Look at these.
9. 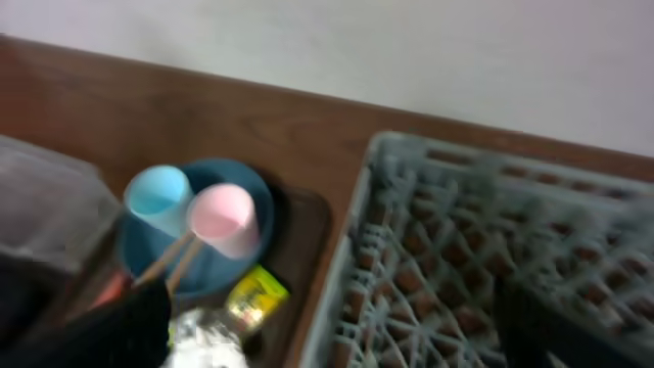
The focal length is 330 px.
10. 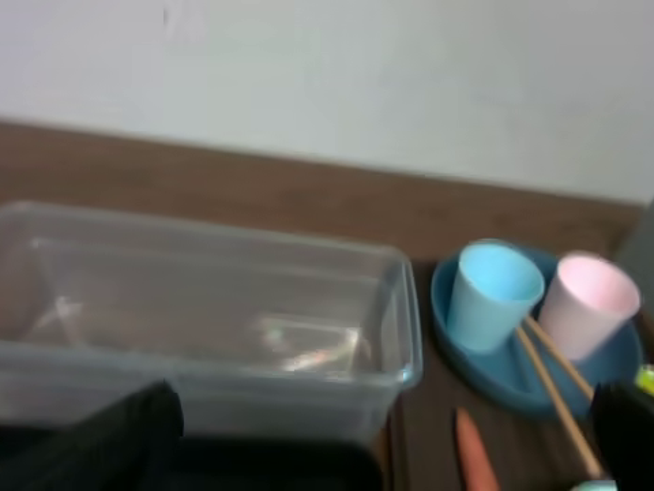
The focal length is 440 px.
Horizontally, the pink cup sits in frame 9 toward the left.
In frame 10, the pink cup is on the right.
